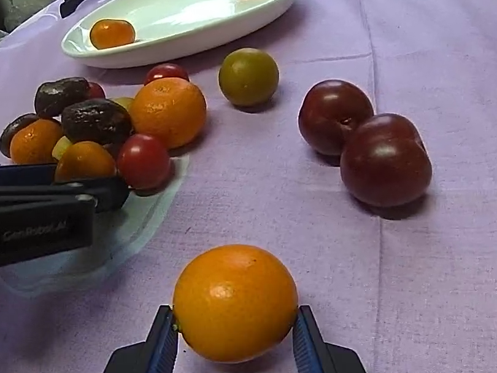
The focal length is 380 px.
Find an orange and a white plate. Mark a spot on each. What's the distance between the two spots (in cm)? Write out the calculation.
Orange: at (235, 300), depth: about 10.3 cm
White plate: at (184, 14), depth: about 37.7 cm
Offset across the image: about 25.9 cm
Depth offset = 37.7 - 10.3 = 27.4 cm
Distance = sqrt(offset across the image^2 + depth offset^2) = sqrt(25.9^2 + 27.4^2) = 37.7 cm
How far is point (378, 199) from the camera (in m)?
0.15
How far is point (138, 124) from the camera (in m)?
0.21
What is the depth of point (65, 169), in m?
0.20
